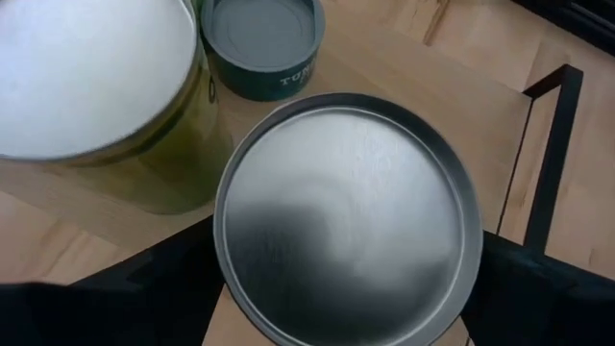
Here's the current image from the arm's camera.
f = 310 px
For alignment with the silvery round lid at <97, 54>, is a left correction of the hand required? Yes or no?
Yes.
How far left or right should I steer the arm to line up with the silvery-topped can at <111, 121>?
58 millimeters left, more or less.
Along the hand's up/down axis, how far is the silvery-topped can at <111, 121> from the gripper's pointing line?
Approximately 42 millimeters up.
